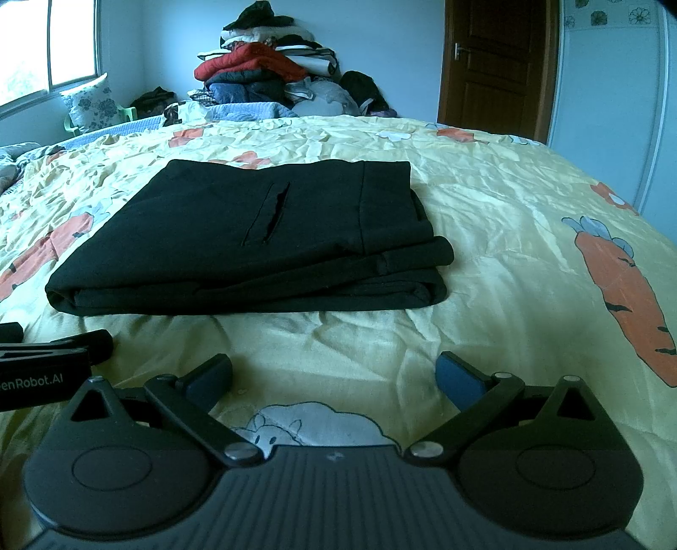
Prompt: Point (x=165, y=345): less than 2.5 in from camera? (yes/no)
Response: no

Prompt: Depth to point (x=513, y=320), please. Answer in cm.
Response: 16.5 cm

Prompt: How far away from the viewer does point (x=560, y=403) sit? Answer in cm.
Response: 6.4 cm

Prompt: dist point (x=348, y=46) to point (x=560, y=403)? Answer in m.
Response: 2.554 m

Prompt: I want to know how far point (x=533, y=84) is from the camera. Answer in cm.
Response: 169.9 cm

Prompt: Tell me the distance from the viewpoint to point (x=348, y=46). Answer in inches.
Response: 73.7 in

